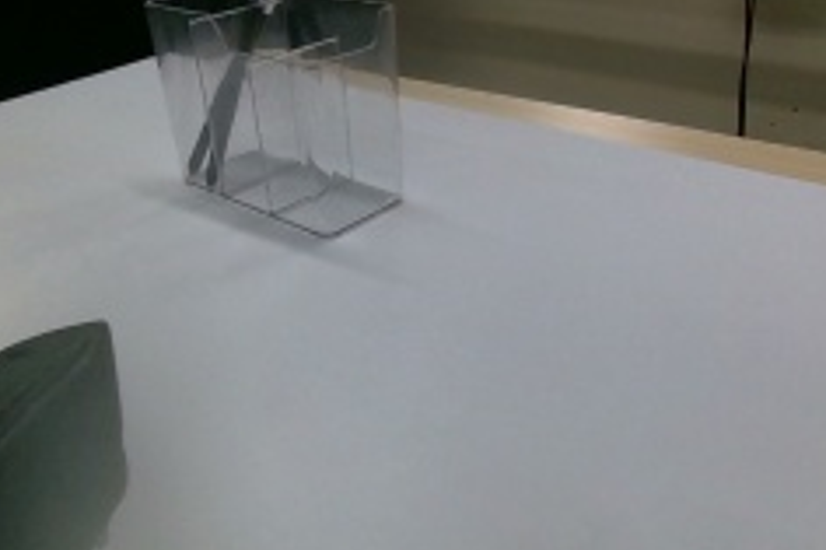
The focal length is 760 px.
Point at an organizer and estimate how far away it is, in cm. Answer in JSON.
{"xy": [281, 78], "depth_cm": 33.6}
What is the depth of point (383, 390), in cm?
26.9
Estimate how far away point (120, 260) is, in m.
0.361
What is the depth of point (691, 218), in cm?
37.1
